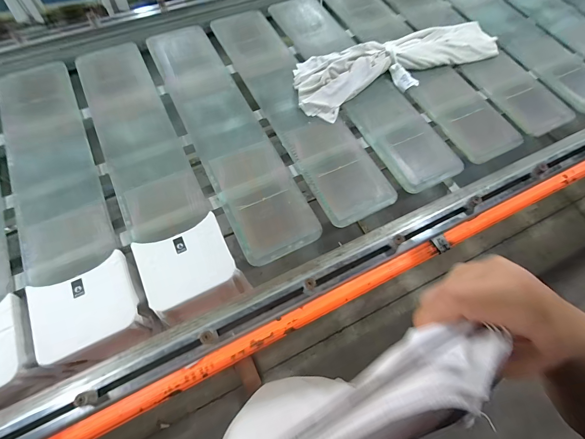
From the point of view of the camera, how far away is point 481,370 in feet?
0.543

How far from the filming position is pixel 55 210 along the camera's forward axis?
2.392 feet

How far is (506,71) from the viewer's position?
1.050 metres

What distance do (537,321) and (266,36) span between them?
1.117 meters

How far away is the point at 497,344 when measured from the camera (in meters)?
0.177

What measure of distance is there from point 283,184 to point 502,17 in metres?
1.114

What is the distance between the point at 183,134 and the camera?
0.847 meters

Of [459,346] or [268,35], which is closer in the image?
[459,346]

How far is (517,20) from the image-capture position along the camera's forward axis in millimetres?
1115

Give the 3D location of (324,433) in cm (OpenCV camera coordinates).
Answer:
(1.6, 10.8, 14.9)

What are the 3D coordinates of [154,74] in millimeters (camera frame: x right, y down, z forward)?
(-441, -464, 945)

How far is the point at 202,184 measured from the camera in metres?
0.781

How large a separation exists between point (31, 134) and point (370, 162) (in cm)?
95.8

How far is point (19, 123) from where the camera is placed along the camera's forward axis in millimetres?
851

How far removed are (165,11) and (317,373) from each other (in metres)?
1.593

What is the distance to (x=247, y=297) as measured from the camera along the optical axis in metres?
0.669

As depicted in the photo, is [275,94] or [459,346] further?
[275,94]

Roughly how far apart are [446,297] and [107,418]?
95.9 cm

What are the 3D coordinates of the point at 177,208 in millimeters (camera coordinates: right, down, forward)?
(-293, -29, 752)

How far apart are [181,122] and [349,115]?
1.631 feet

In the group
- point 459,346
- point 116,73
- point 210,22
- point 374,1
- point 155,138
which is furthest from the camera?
point 374,1

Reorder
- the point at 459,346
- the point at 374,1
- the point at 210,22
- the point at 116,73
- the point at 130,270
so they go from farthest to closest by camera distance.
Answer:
the point at 374,1 → the point at 210,22 → the point at 116,73 → the point at 130,270 → the point at 459,346

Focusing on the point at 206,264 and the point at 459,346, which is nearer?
the point at 459,346
